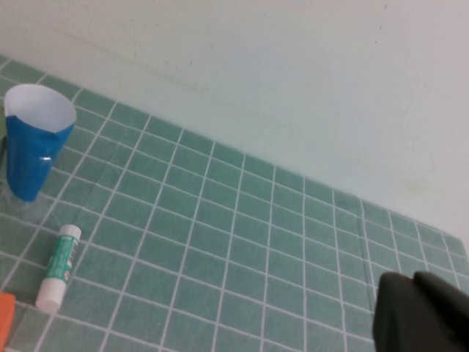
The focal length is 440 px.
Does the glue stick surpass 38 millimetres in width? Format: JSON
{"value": false}
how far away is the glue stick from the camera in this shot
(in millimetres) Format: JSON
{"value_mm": 397}
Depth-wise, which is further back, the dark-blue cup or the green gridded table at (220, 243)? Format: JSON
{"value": "green gridded table"}
